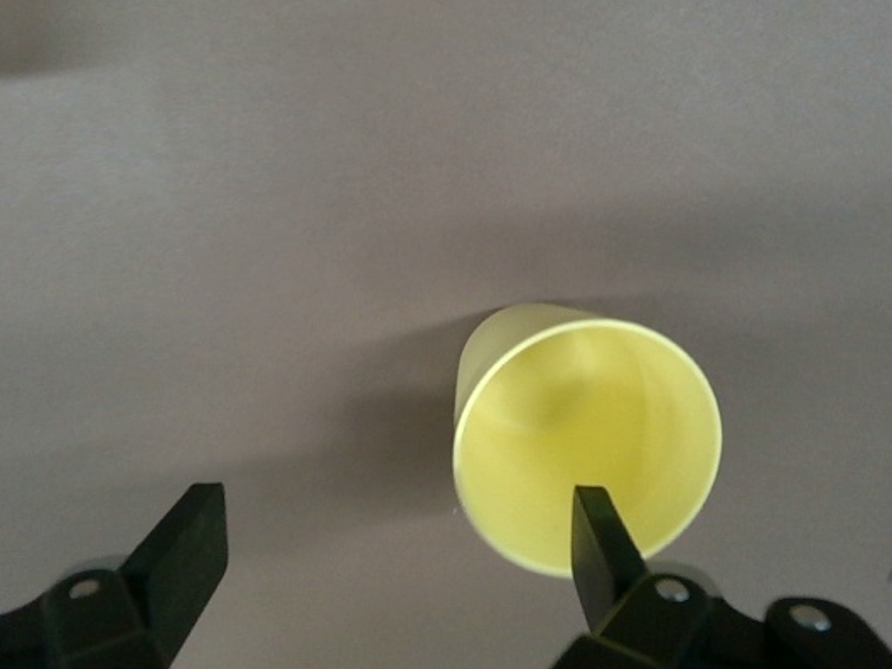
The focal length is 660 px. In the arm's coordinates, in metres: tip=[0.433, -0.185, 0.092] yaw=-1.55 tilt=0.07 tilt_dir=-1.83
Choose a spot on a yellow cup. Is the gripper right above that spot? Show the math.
Yellow cup: at (585, 437)
Where the gripper would land: (396, 411)
Error right in the image ≈ 0.071 m
Error up in the image ≈ -0.006 m
Image right, in the arm's axes = (cos(yaw), sin(yaw)) = (cos(-1.55), sin(-1.55)) = (0.021, -1.000)
Image up, in the arm's axes = (-sin(yaw), cos(yaw)) = (1.000, 0.021)
Move = error right × image right + error up × image up = 0.071 × (0.021, -1.000) + (-0.006) × (1.000, 0.021) = (-0.005, -0.071) m
Target = tip + move = (0.433, -0.185) + (-0.005, -0.071) = (0.428, -0.256) m
Distance to move = √((-0.005)² + (-0.071)²) = 0.071 m
Lined up (within 0.02 m)? 0.071 ≥ 0.02, so no
